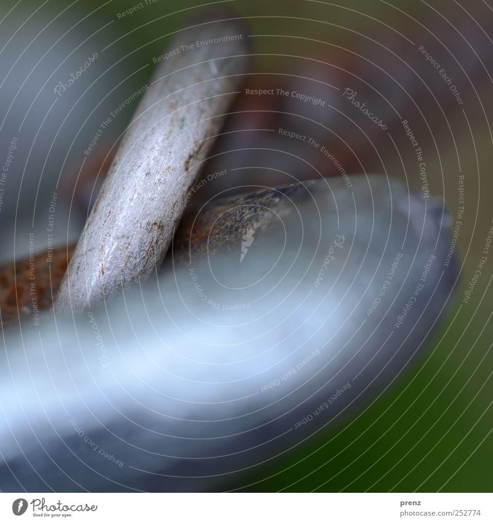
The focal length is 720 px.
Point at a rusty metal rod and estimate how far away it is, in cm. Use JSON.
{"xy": [158, 163], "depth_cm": 6.1}
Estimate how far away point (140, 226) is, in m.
0.060
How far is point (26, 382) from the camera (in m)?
0.059
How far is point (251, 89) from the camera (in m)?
0.072
